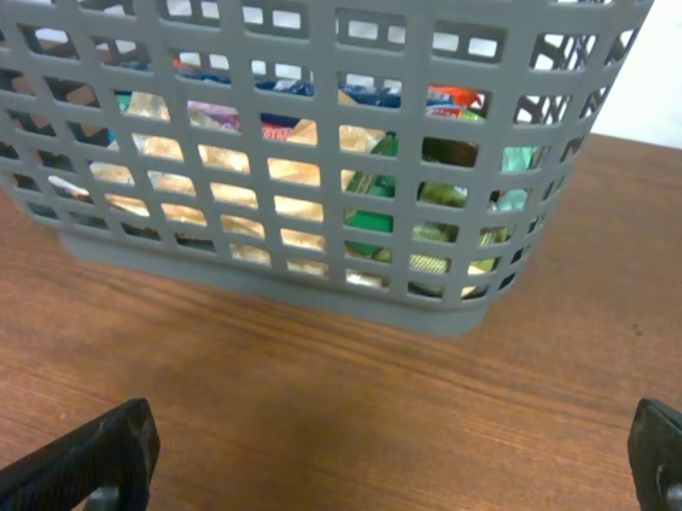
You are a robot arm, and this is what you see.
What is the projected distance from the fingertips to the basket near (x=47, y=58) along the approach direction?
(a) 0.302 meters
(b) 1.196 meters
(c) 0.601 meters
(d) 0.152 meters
(d)
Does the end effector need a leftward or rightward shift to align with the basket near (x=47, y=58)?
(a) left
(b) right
(a)
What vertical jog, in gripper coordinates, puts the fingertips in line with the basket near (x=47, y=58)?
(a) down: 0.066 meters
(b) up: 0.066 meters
(b)
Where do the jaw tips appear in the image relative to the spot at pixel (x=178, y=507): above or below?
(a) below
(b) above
(b)
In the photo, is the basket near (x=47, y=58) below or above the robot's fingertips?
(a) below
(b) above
(b)
